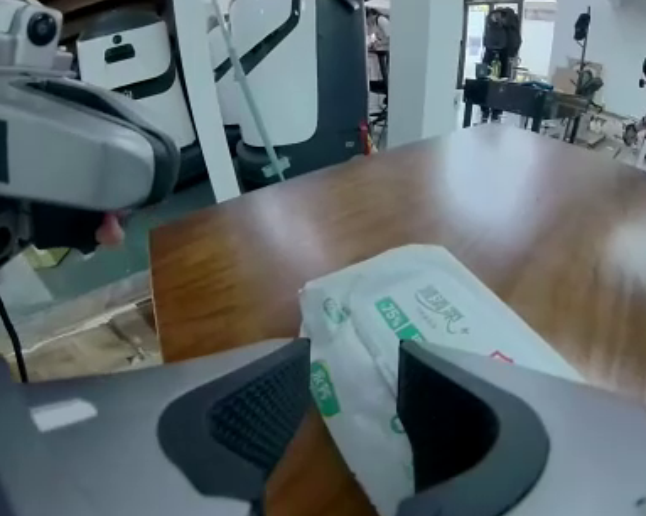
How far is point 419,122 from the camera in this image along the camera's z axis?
0.916 metres

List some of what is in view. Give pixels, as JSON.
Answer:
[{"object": "pack", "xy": [459, 321]}]

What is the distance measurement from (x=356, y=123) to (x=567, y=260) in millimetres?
1270

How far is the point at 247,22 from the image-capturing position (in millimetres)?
832

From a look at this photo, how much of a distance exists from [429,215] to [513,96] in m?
1.250

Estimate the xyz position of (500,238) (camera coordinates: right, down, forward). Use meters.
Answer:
(0.196, -0.016, 0.244)

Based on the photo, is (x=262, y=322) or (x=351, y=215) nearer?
(x=262, y=322)

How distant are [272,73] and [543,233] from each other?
1.200 metres

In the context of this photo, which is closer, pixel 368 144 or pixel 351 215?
pixel 351 215

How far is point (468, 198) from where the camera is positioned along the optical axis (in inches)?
12.47

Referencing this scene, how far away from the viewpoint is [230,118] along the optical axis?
161.8 centimetres

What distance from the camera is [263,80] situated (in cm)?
98.5

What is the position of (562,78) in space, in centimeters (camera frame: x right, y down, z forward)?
(451.0, -324.8, 280.9)

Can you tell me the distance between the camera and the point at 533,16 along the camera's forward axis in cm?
270.6

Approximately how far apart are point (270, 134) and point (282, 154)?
116mm

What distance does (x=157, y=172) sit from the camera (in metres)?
0.067

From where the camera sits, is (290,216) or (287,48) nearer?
(290,216)

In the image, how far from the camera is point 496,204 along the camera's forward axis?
0.295 meters
